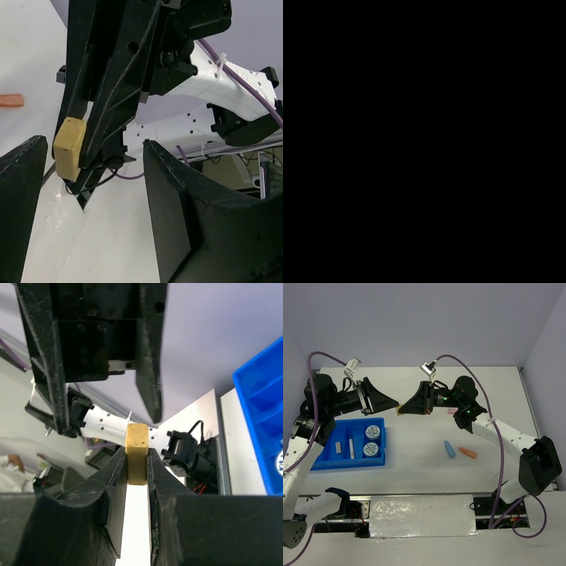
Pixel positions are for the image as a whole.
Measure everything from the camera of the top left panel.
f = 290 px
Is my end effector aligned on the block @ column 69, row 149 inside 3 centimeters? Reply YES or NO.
YES.

